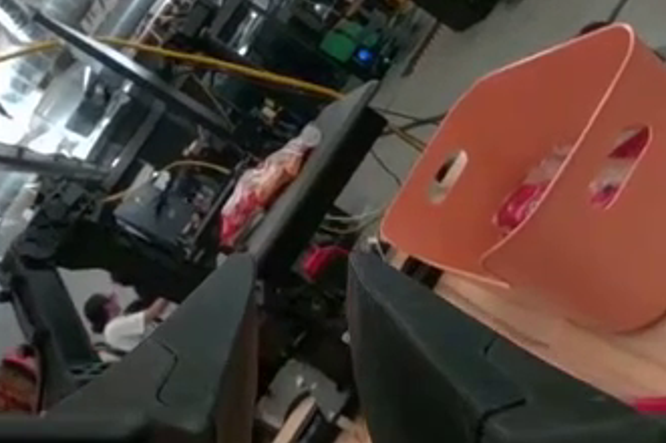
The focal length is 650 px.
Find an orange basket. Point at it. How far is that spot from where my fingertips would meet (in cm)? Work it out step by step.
Where the fingertips would meet: pixel (309, 276), depth ≈ 10.9 cm
Orange basket: pixel (602, 258), depth ≈ 39.1 cm
Forward = object depth − fingertip depth = 39.1 − 10.9 = 28.2 cm
Right of the fingertips ≈ 20.5 cm
Down from the fingertips ≈ 3.8 cm
Distance = √(forward² + right² + down²) = √(28.2² + 20.5² + 3.8²) = 35.1 cm
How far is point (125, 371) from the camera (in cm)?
6.6
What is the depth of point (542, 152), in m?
0.613
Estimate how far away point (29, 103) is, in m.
4.768
